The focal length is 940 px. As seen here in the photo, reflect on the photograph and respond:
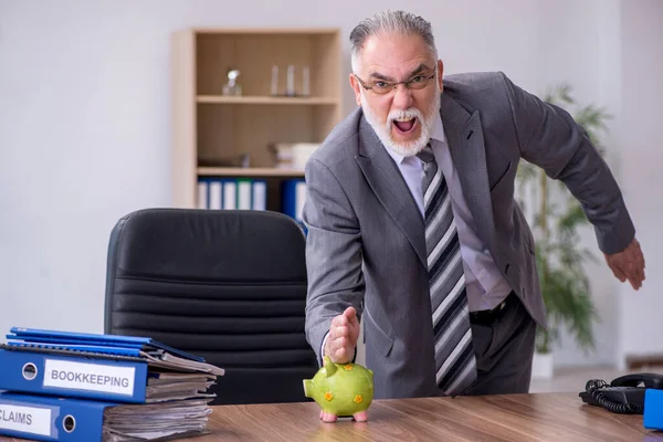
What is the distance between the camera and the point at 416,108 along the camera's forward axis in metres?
1.95

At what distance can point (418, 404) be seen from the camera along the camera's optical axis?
1.74 metres

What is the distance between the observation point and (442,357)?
2141 mm

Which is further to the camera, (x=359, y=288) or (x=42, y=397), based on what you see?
(x=359, y=288)

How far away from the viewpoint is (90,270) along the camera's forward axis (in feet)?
17.9

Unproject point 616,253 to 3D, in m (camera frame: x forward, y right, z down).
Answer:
(2.38, 0.72, 0.08)

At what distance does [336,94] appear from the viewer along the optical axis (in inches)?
208

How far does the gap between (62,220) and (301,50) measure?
1.71m

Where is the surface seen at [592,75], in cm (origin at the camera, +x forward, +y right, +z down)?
(625, 173, -96)

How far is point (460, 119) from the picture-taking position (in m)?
2.12

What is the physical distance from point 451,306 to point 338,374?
23.6 inches

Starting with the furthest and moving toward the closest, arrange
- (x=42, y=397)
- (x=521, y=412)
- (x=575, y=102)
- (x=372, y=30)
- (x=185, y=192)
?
(x=575, y=102), (x=185, y=192), (x=372, y=30), (x=521, y=412), (x=42, y=397)

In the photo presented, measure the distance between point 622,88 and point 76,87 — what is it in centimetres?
340

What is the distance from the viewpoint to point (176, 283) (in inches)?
91.7

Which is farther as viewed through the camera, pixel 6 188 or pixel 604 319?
pixel 604 319

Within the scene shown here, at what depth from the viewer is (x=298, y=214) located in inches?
203

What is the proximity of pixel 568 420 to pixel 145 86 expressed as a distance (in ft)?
14.1

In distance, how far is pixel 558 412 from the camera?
1658 mm

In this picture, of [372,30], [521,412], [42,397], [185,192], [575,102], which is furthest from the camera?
[575,102]

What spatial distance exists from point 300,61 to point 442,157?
3597mm

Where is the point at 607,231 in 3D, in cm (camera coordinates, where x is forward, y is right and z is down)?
(236, 69, 3)

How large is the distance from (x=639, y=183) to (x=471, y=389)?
14.1ft
